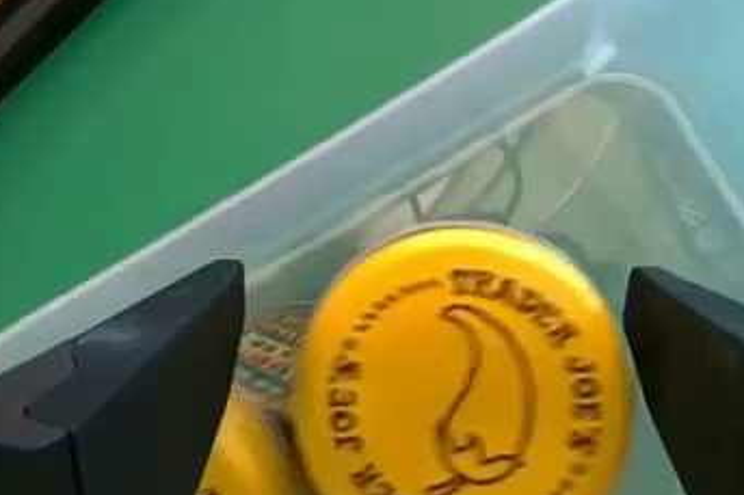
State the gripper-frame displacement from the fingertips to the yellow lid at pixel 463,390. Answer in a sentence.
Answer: Relative to the jaws and in their own frame, the yellow lid at pixel 463,390 is 0 cm right, 0 cm down and 2 cm back.
